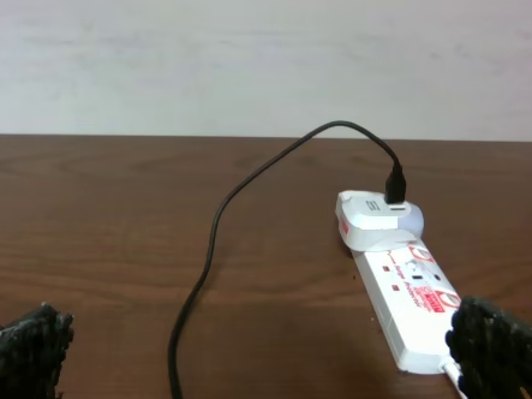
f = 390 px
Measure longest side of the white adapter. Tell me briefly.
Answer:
I make the white adapter about 6.1 inches.
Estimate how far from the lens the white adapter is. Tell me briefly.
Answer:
That's 11.5 inches.
